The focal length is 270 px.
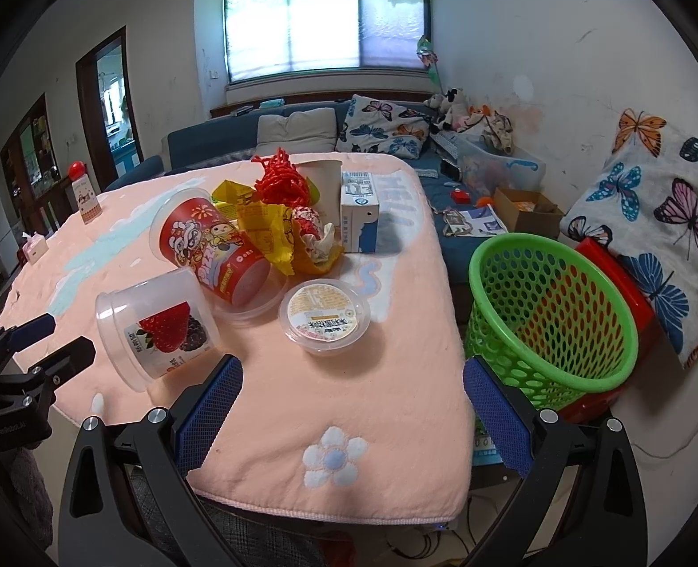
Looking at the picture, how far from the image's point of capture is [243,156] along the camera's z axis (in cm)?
181.8

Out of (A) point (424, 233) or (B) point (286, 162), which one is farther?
(A) point (424, 233)

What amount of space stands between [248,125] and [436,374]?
7.041ft

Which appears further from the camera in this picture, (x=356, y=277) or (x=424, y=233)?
(x=424, y=233)

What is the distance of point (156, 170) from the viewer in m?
1.746

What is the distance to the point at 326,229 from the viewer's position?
27.9 centimetres

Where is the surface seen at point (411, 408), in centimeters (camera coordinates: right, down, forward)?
(4.5, 9.1, 18.1)

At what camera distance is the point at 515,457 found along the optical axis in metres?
0.058

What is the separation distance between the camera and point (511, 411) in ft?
0.226

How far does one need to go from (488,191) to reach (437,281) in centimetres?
100.4

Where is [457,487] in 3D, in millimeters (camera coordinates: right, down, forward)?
(73, 139, 136)

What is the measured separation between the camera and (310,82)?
2.082 m

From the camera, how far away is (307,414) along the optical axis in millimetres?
180

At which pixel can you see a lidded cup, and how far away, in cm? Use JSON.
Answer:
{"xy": [326, 313], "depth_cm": 21.2}

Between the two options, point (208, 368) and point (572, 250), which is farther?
point (572, 250)

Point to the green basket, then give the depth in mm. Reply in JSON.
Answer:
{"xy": [550, 322], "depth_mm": 391}

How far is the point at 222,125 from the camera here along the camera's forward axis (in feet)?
5.590

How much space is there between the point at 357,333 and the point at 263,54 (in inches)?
119.24

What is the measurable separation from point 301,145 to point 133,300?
1804 mm
